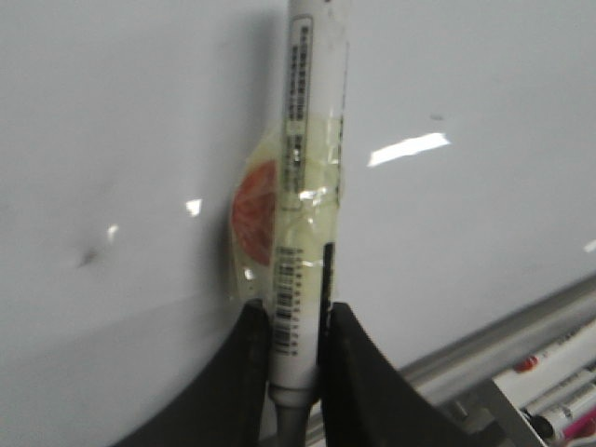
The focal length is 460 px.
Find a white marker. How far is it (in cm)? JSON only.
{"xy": [307, 202], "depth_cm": 9.7}
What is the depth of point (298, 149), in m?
0.096
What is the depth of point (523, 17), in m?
0.180
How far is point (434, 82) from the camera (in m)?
0.164
